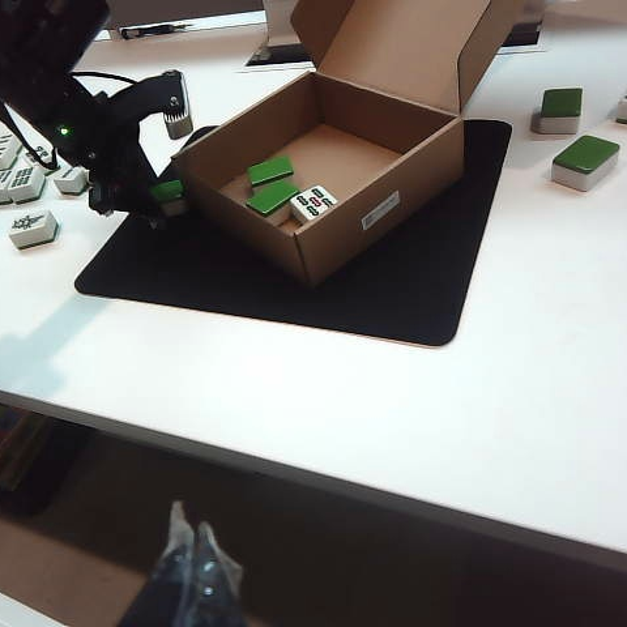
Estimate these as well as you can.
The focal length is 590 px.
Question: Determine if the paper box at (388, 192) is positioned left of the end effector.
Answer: No

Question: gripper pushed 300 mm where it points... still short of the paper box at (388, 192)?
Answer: Yes

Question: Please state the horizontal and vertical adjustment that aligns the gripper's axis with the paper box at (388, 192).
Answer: 115 mm to the right, 90 mm down

